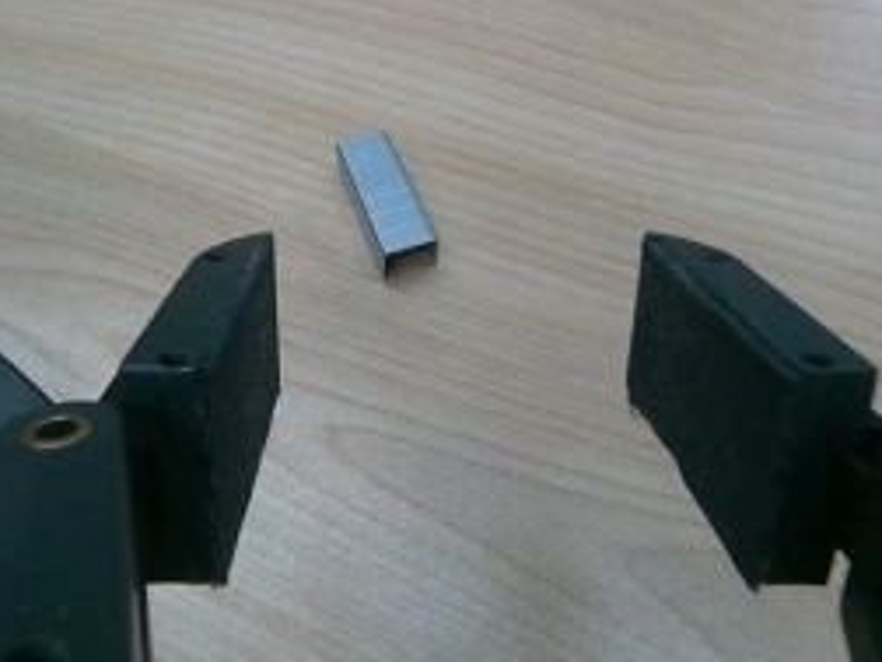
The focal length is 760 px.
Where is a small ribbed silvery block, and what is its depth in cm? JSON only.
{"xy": [390, 208], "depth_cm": 16.9}
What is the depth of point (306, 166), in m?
0.188
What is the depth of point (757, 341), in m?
0.075
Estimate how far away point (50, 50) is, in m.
0.214
